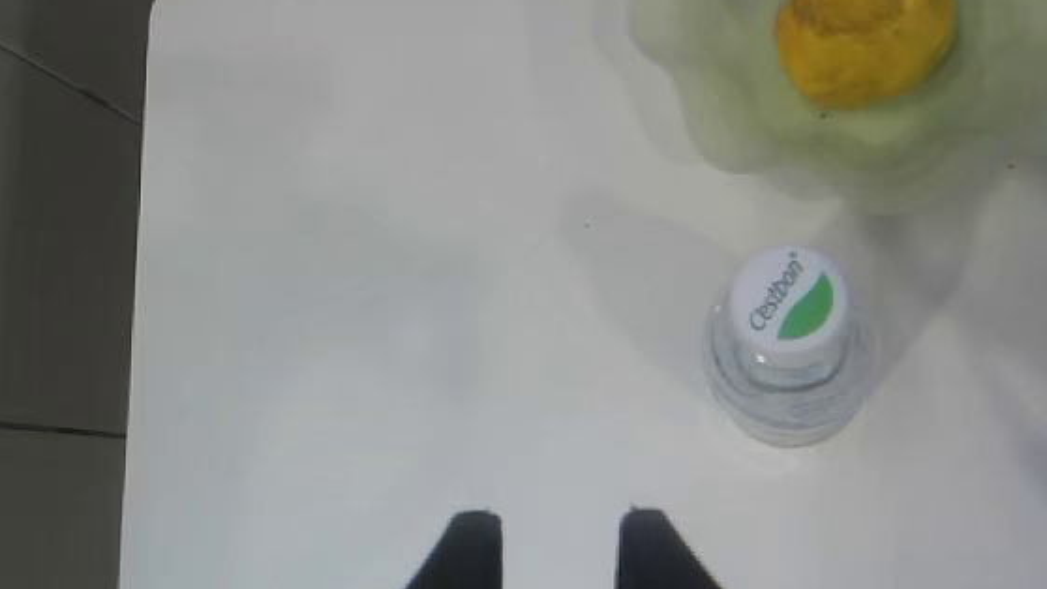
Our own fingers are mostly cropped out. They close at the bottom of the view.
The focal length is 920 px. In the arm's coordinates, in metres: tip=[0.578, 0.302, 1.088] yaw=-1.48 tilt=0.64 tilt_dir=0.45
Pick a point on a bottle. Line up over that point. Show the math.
Bottle: pixel (790, 351)
Spot straight below the gripper: (722, 555)
Error right in the image ~ 0.032 m
Error up in the image ~ 0.056 m
Image right, in the arm's axes = (cos(yaw), sin(yaw)) = (cos(-1.48), sin(-1.48)) = (0.091, -0.996)
Image up, in the arm's axes = (-sin(yaw), cos(yaw)) = (0.996, 0.091)
Move = error right * image right + error up * image up = 0.032 * (0.091, -0.996) + 0.056 * (0.996, 0.091) = (0.059, -0.027) m
Goal = tip + move = (0.578, 0.302) + (0.059, -0.027) = (0.637, 0.275) m
Distance to move = sqrt(0.059**2 + (-0.027)**2) = 0.065 m
Lined up already (within 0.02 m)? 0.065 >= 0.02, so no
